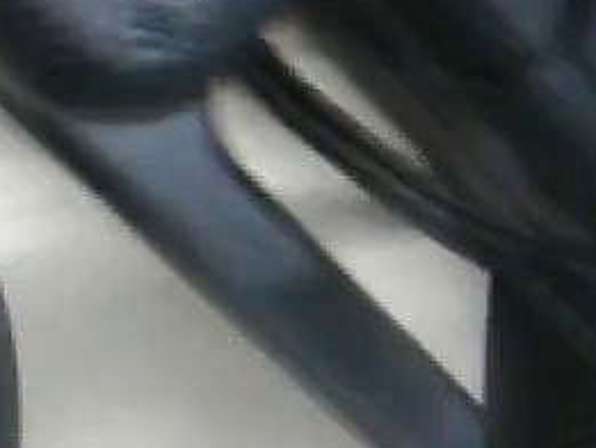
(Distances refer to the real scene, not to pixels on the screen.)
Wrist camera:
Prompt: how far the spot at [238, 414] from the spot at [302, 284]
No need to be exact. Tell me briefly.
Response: Estimated: 57 millimeters.

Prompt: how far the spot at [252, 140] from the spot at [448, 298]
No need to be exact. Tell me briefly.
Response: Estimated: 46 millimeters.

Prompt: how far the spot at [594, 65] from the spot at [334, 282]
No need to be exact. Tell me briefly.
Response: Estimated: 39 millimeters.

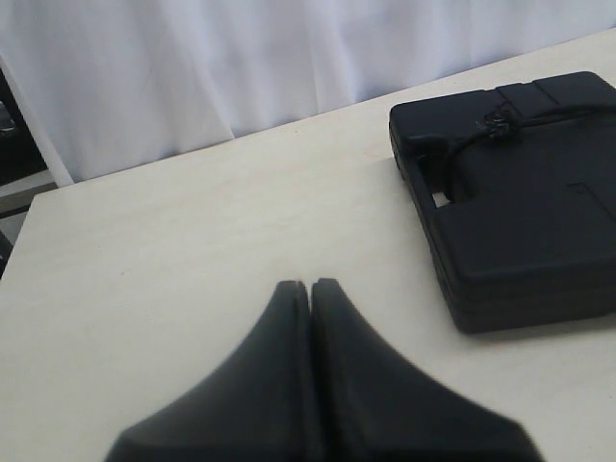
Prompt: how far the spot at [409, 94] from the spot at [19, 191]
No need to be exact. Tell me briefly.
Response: Estimated: 590 millimeters.

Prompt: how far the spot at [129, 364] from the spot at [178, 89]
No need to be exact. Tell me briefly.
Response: Estimated: 372 millimeters.

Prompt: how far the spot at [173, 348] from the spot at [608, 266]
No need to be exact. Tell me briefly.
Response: Estimated: 308 millimeters.

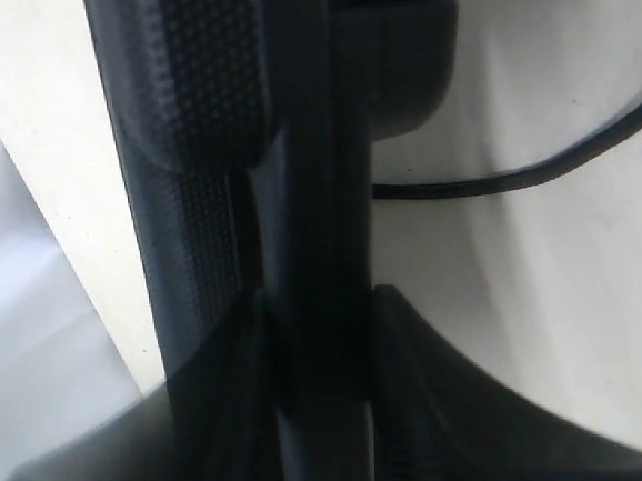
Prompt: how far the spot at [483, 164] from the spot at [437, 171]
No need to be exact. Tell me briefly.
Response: Estimated: 22 millimeters.

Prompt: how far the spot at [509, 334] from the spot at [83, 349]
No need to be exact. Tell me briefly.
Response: Estimated: 327 millimeters.

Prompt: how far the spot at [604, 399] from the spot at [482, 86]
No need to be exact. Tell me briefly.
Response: Estimated: 159 millimeters.

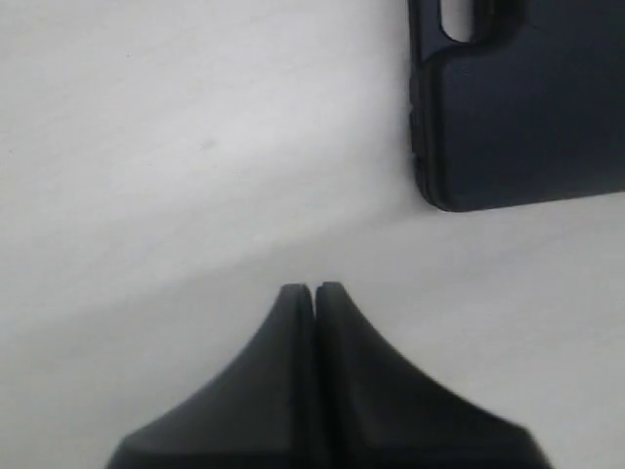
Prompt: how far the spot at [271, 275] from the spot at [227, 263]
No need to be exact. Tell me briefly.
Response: Estimated: 30 millimeters.

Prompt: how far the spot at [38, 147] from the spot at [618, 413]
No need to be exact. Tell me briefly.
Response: Estimated: 409 millimeters.

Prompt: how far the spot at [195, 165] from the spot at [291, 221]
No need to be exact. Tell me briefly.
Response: Estimated: 69 millimeters.

